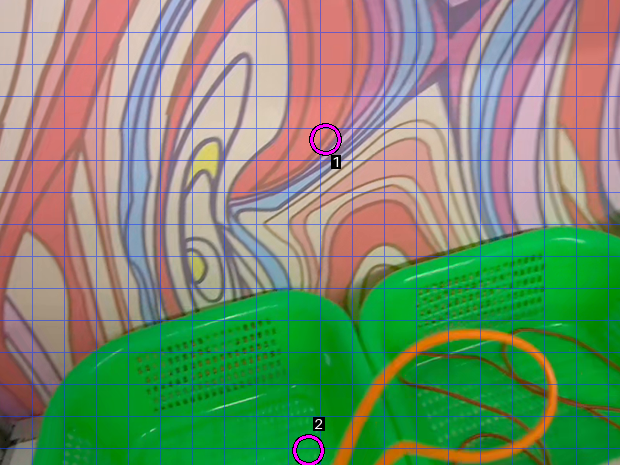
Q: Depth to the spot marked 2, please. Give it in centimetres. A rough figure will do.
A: 45
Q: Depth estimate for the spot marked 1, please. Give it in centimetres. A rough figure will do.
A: 43
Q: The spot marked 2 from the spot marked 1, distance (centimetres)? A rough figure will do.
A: 26
